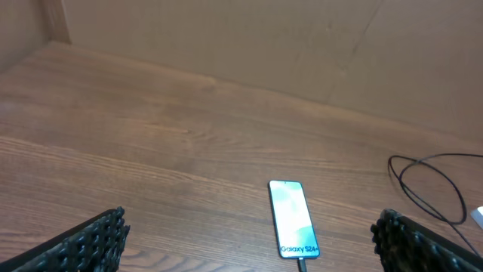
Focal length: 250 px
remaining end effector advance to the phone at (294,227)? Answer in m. 0.268
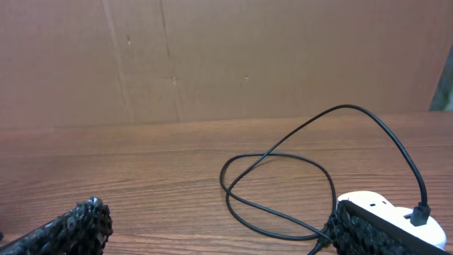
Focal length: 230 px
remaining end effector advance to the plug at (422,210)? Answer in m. 0.094
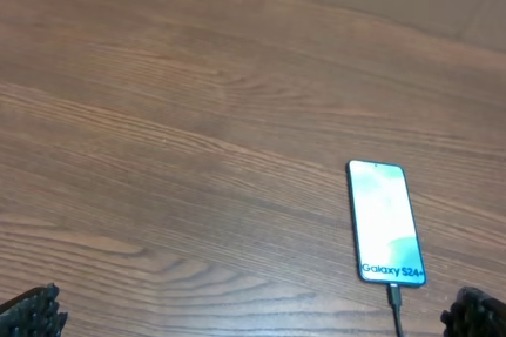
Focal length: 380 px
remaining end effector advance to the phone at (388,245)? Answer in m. 0.280
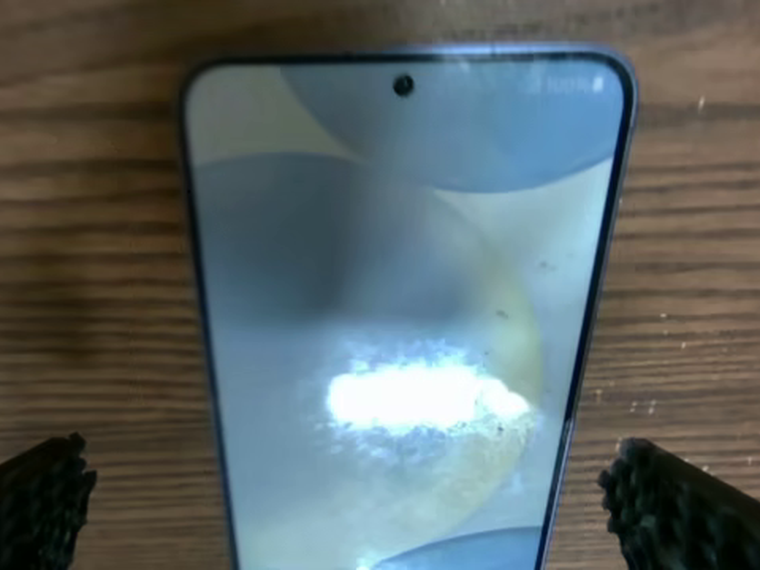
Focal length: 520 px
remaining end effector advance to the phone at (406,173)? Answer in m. 0.020
